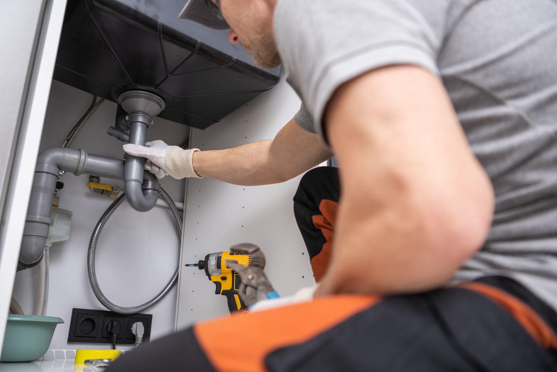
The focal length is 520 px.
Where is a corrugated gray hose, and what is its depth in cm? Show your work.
Location: (93, 248)
Endpoints: (113, 311), (161, 188)
Size in the image = sqrt((161 - 113)^2 + (311 - 188)^2) = 132 px
True size: about 35.3 cm
Distance from the camera = focal length * true size / size in the image = 520 * 35.3 / 132 = 139.1 cm
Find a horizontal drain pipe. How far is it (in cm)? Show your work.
Location: (78, 166)
Endpoints: (25, 218), (144, 160)
Size in the image = sqrt((144 - 25)^2 + (218 - 160)^2) = 132 px
True size: about 30.6 cm
Distance from the camera = focal length * true size / size in the image = 520 * 30.6 / 132 = 120.5 cm
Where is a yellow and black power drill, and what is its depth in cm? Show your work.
Location: (224, 276)
Endpoints: (213, 253), (241, 310)
Size in the image = sqrt((241 - 213)^2 + (310 - 253)^2) = 64 px
True size: about 15.4 cm
Distance from the camera = focal length * true size / size in the image = 520 * 15.4 / 64 = 125.1 cm
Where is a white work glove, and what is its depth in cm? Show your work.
Location: (165, 159)
Endpoints: (124, 146), (202, 177)
Size in the image = sqrt((202 - 124)^2 + (177 - 146)^2) = 84 px
True size: about 20.9 cm
Distance from the camera = focal length * true size / size in the image = 520 * 20.9 / 84 = 129.4 cm
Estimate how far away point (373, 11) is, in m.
0.59
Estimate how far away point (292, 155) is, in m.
1.13
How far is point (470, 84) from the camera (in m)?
0.62
